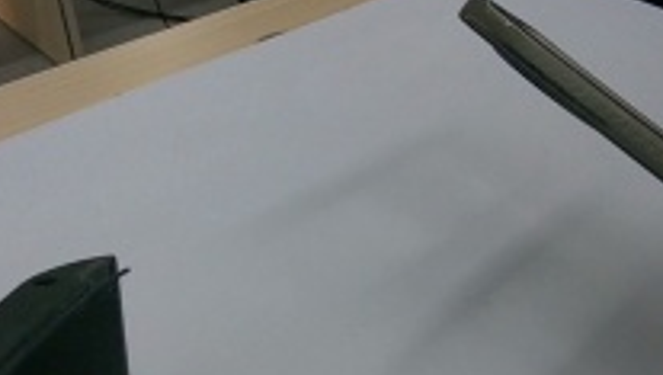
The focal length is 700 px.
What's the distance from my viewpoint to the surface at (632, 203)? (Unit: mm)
368 millimetres
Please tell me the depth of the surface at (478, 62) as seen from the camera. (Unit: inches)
19.2 inches
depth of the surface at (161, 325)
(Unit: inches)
11.6 inches
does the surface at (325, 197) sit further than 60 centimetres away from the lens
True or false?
false
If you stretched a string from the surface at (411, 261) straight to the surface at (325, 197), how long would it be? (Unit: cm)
6.4 centimetres
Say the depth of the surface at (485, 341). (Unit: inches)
11.5 inches
